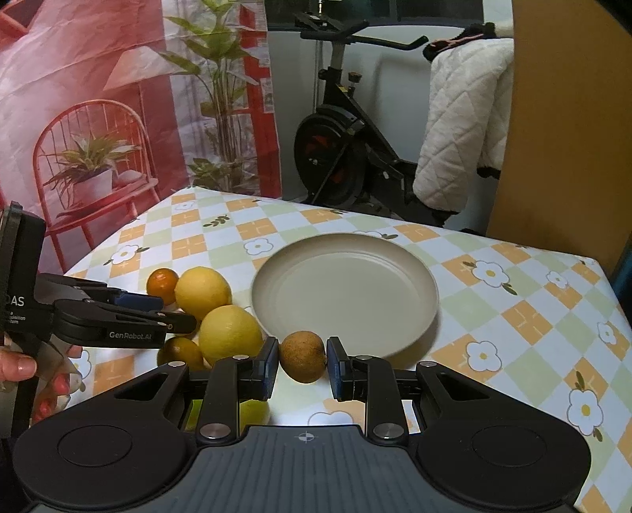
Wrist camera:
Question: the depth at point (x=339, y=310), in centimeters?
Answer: 30.4 centimeters

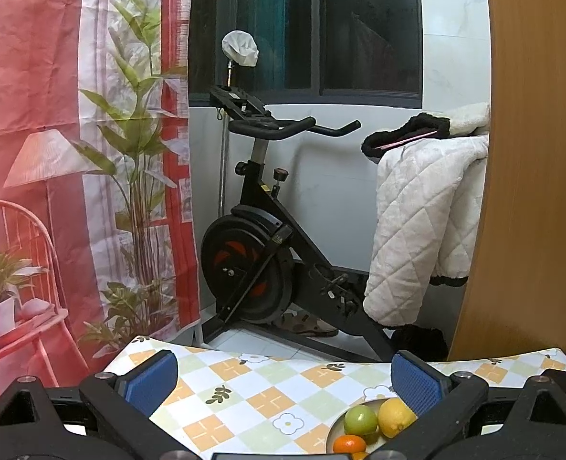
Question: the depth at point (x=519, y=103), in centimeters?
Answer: 55.3 centimeters

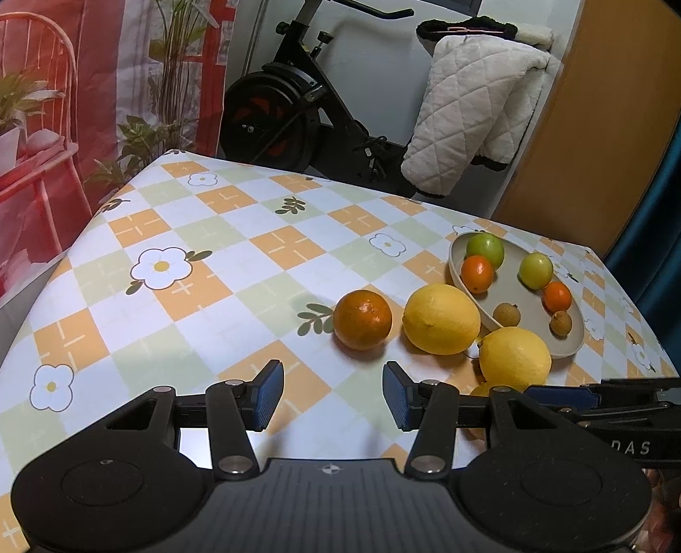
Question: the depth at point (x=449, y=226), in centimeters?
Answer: 45.2 centimeters

